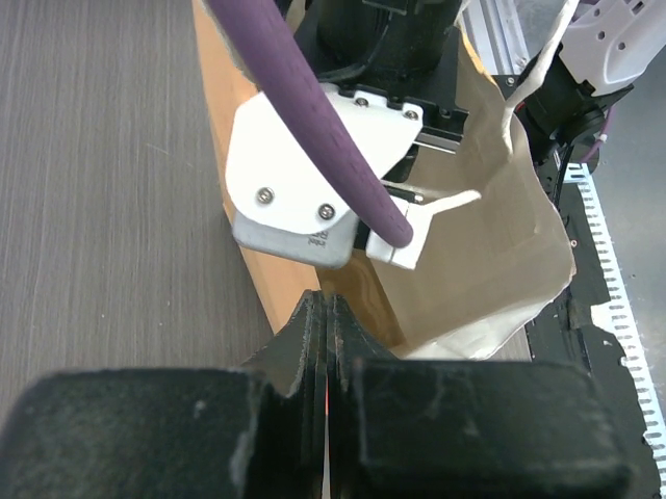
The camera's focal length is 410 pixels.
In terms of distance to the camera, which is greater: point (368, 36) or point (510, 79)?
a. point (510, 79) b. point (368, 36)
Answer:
a. point (510, 79)
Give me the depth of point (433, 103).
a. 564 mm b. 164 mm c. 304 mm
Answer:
b. 164 mm
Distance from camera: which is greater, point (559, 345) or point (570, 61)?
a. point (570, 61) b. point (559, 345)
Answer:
b. point (559, 345)
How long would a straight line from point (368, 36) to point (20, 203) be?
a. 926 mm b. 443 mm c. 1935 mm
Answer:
b. 443 mm
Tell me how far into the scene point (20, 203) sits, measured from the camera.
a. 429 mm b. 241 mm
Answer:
a. 429 mm
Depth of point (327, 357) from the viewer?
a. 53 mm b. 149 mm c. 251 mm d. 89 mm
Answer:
d. 89 mm
